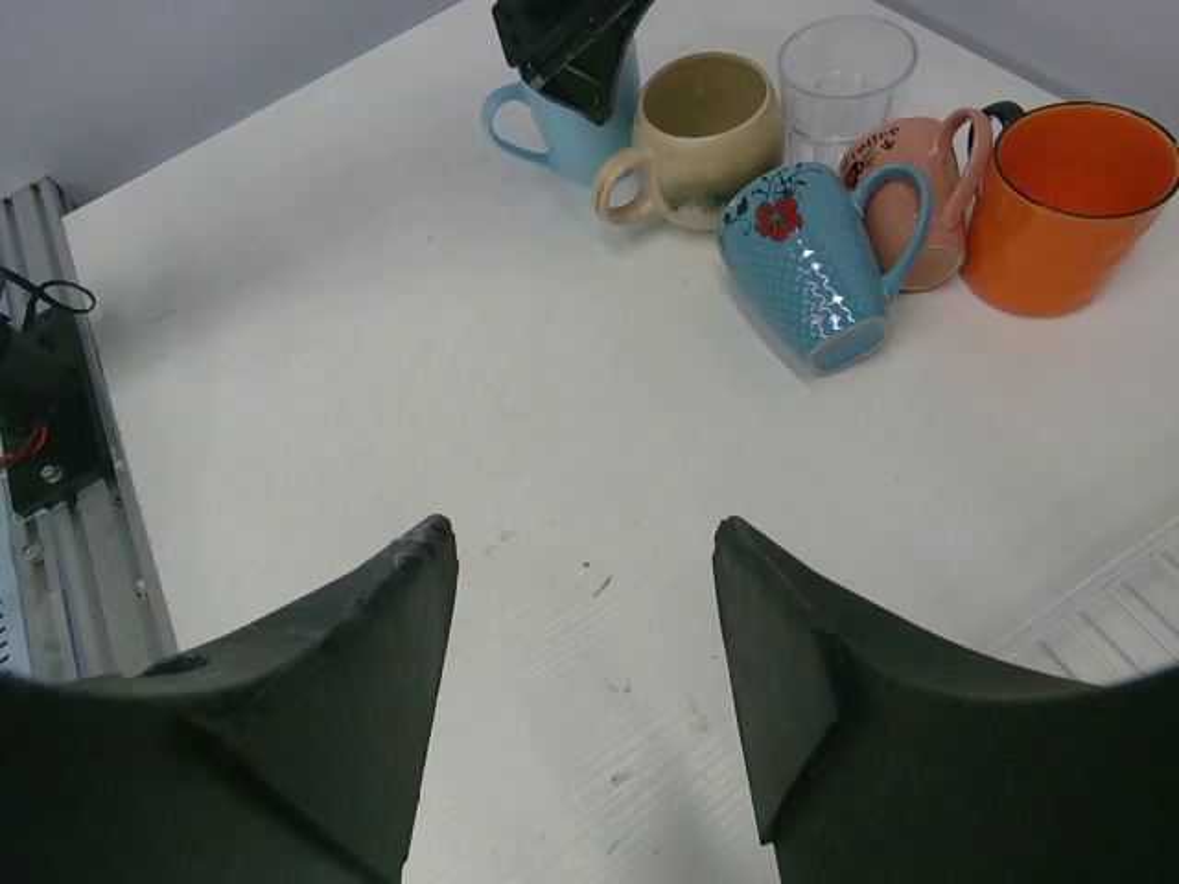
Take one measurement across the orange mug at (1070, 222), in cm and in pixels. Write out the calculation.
True size: about 11.3 cm
Edge pixels: (1058, 313), (1087, 103)
Apparent size = sqrt((1087 - 1058)^2 + (313 - 103)^2) = 212 px
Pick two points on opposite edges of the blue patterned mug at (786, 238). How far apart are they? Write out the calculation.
True size: about 10.7 cm
Edge pixels: (724, 215), (900, 282)
Apparent size = sqrt((900 - 724)^2 + (282 - 215)^2) = 188 px
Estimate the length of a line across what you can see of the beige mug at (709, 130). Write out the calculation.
True size: about 11.0 cm
Edge pixels: (663, 215), (748, 60)
Apparent size = sqrt((748 - 663)^2 + (215 - 60)^2) = 177 px
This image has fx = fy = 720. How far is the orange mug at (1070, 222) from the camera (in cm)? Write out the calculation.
Depth = focal length * true size / apparent size = 720 * 11.3 / 212 = 38.4 cm
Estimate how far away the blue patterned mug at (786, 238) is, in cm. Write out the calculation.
Depth = focal length * true size / apparent size = 720 * 10.7 / 188 = 41.0 cm
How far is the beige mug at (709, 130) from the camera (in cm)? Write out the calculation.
Depth = focal length * true size / apparent size = 720 * 11.0 / 177 = 44.7 cm
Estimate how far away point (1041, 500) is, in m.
0.375
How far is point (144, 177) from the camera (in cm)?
68.2
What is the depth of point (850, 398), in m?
0.425
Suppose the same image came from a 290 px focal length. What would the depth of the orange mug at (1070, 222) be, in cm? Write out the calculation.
Depth = focal length * true size / apparent size = 290 * 11.3 / 212 = 15.5 cm
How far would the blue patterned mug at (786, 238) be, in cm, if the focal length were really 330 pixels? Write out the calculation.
Depth = focal length * true size / apparent size = 330 * 10.7 / 188 = 18.8 cm
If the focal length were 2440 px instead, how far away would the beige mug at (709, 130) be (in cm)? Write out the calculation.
Depth = focal length * true size / apparent size = 2440 * 11.0 / 177 = 151.6 cm
